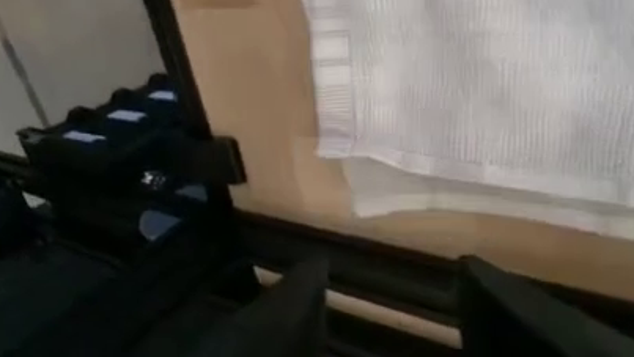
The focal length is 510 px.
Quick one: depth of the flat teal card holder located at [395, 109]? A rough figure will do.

not in view

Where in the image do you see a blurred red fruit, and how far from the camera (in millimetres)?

not in view

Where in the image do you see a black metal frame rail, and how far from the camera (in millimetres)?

[364, 279], 235mm

